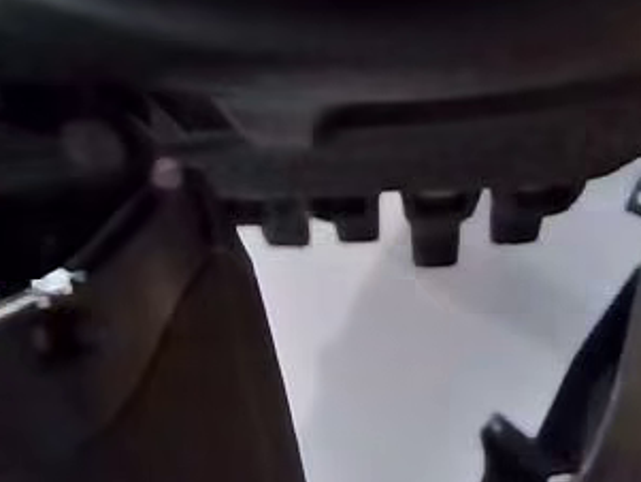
- camera to point (75, 378) longer than camera to point (331, 207)? Answer yes or no.
- no
- How much distance lies between point (182, 440) and point (75, 378), point to point? Answer in m.
- approximately 0.013 meters
- Check whether the distance from the camera to point (265, 103) is below 0.03 meters. Answer yes or no.
- no
- depth of point (96, 199)
Answer in m.
- approximately 0.068 meters
- How far is point (331, 207) located from point (96, 199)? Answer in m.
- approximately 0.050 meters
- How far off is point (171, 67) from whoever took this picture? Answer in m.
- approximately 0.063 meters
